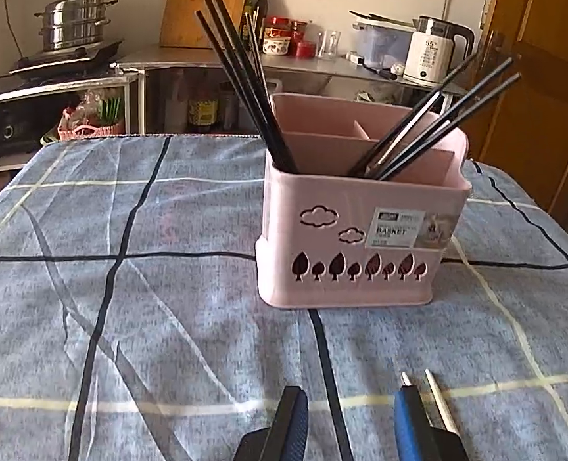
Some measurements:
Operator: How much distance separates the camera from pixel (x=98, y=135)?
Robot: Approx. 119.1 cm
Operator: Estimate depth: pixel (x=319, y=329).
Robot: Approx. 28.6 cm
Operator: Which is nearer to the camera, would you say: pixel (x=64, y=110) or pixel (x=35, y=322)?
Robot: Pixel (x=35, y=322)
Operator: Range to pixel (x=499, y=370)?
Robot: Approx. 25.8 cm
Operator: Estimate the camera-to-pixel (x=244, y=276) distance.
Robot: Approx. 33.4 cm
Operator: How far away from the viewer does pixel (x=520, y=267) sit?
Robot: Approx. 38.3 cm
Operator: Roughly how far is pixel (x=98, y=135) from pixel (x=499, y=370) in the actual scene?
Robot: Approx. 127.7 cm
